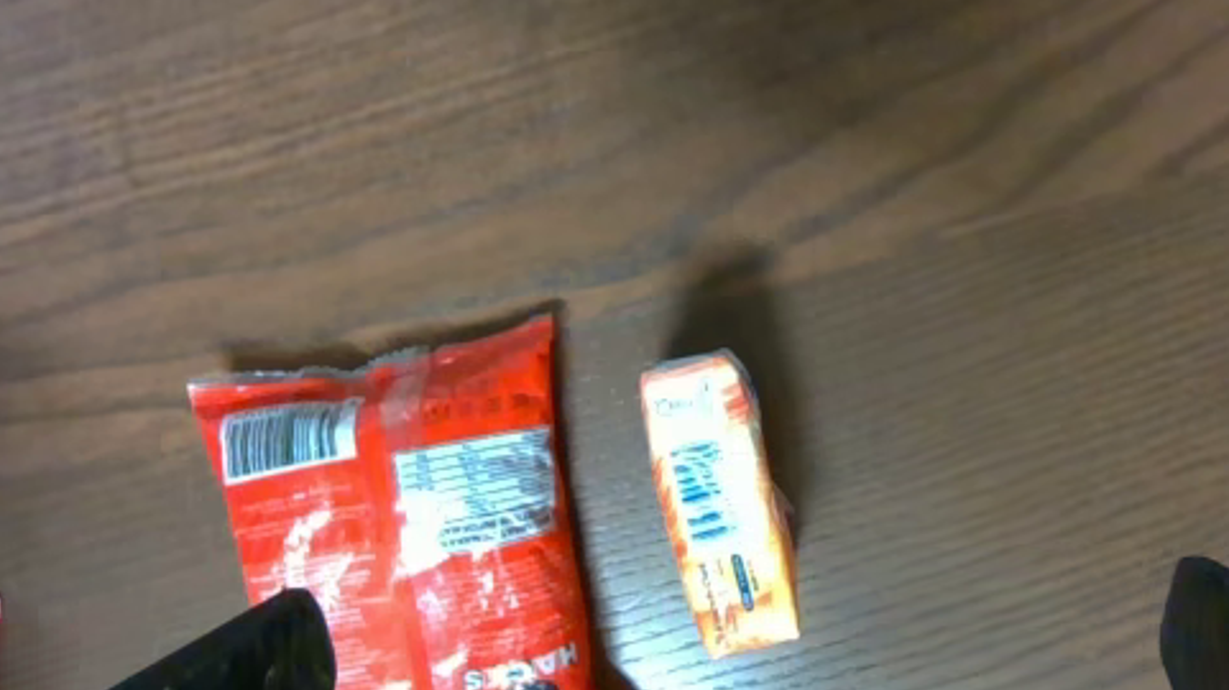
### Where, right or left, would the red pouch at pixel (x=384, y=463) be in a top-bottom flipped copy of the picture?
left

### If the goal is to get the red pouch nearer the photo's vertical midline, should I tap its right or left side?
left

